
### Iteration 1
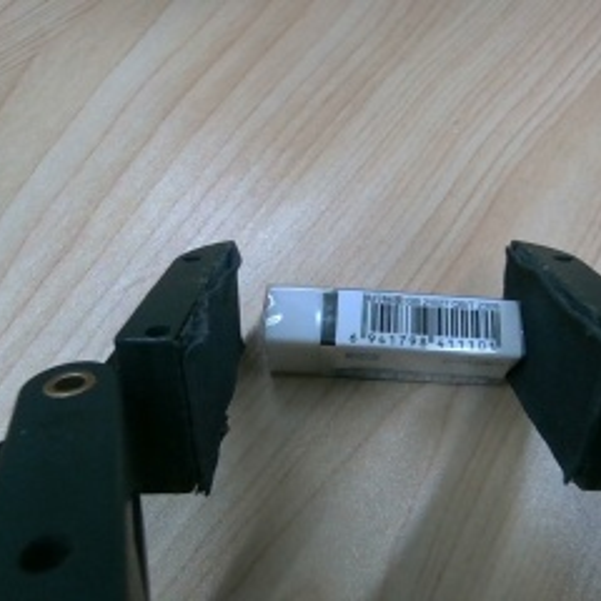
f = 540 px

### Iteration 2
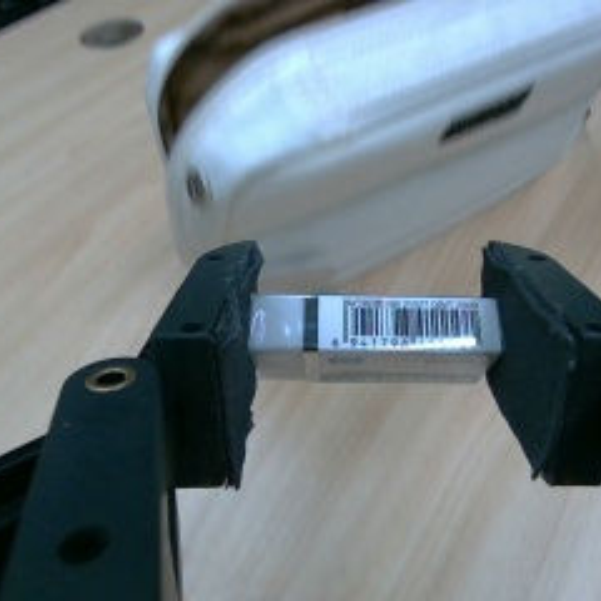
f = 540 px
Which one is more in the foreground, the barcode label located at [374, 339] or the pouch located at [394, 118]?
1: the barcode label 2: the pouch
1
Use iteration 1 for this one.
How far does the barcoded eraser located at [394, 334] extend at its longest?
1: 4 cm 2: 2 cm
1
